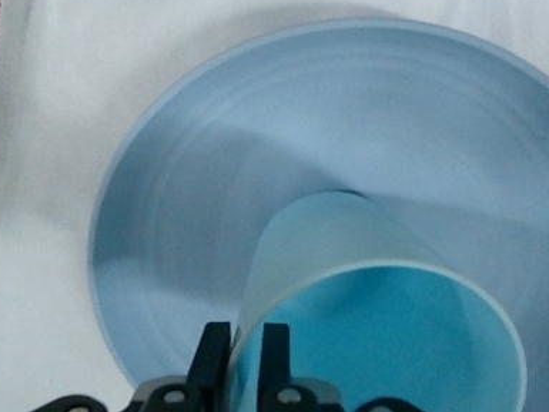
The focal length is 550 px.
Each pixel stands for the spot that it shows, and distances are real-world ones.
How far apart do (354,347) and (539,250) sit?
83mm

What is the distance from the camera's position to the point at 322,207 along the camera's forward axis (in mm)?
194

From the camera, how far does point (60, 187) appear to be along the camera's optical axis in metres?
0.223

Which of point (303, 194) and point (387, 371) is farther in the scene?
point (303, 194)

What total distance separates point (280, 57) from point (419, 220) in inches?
3.24

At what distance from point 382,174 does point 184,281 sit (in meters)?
0.090

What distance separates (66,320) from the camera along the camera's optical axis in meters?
0.249

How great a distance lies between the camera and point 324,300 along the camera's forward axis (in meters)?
0.225

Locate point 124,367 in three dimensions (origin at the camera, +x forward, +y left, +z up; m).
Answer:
(0.223, 0.059, -0.063)

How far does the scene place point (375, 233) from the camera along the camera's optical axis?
165 mm

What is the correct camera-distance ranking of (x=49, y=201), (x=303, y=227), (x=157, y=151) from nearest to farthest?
(x=303, y=227) < (x=157, y=151) < (x=49, y=201)

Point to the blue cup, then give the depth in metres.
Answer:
(391, 321), 0.204 metres

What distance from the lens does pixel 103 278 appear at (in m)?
0.212

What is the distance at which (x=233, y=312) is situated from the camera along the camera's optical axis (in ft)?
0.767

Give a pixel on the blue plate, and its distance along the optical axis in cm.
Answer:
[190,191], 21.1 cm

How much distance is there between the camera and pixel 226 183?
210 millimetres

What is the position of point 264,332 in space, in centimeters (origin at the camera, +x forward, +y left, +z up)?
(15.7, 0.3, -3.5)

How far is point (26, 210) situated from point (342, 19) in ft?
0.484

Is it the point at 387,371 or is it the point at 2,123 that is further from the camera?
the point at 2,123
